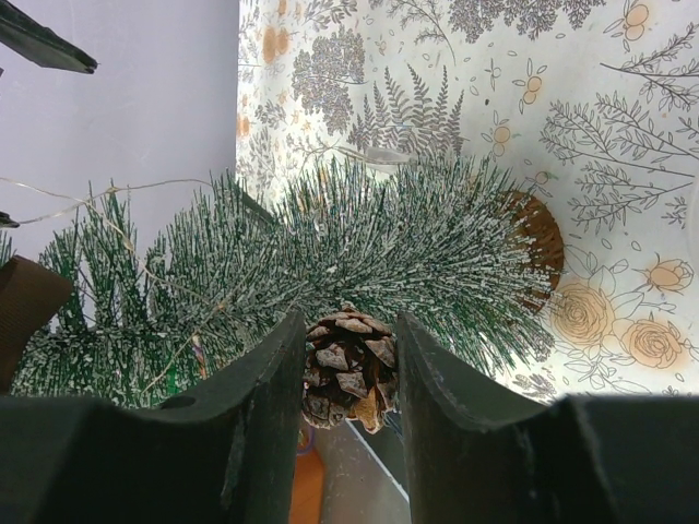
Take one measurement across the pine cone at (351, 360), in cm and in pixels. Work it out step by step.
Physical size ≈ 3.4 cm
Edges: (347, 418), (356, 311)
Size in the image = √((356 - 347)² + (418 - 311)²) = 107 px
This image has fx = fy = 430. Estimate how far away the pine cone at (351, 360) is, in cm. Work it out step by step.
Depth = focal length × physical size / size in the image = 430 × 3.4 / 107 = 13.7 cm
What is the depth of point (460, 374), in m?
0.09
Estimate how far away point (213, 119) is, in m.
0.76
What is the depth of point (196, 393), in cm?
7.9
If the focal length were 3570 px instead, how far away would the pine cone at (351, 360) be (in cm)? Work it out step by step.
Depth = focal length × physical size / size in the image = 3570 × 3.4 / 107 = 113.4 cm
